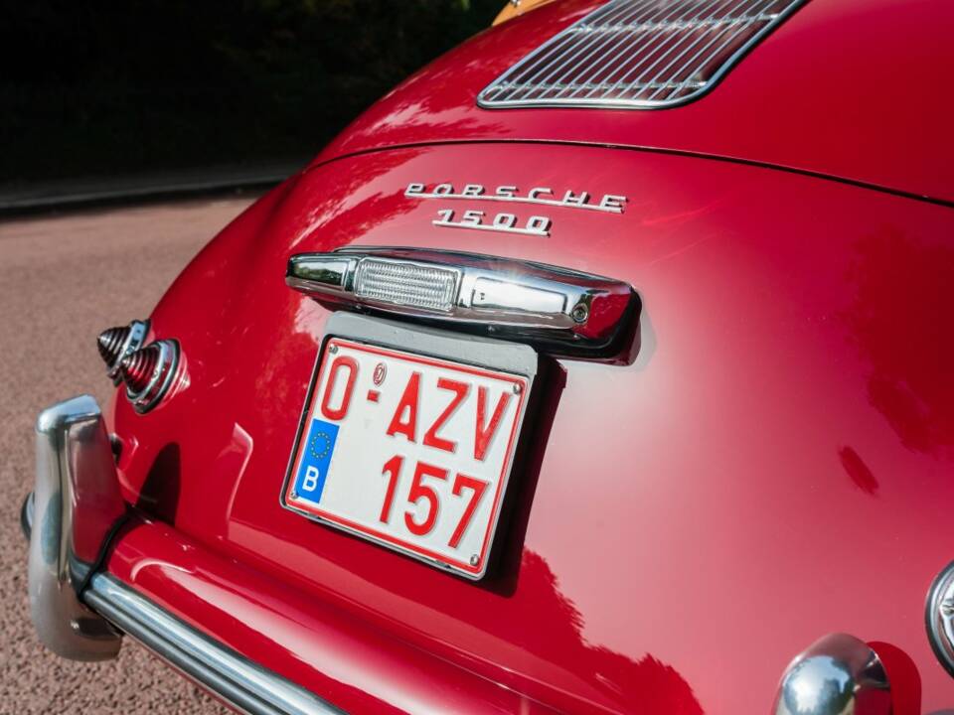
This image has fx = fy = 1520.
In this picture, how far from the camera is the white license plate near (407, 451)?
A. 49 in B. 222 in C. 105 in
A.
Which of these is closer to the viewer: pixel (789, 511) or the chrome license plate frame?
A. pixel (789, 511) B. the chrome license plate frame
A.
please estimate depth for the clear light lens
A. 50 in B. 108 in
A.
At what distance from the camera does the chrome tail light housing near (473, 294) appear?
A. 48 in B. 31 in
A.
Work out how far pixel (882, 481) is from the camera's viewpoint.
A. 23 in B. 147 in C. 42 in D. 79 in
C.
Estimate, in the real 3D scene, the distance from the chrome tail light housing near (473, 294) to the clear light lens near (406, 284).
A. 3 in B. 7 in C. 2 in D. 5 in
A.
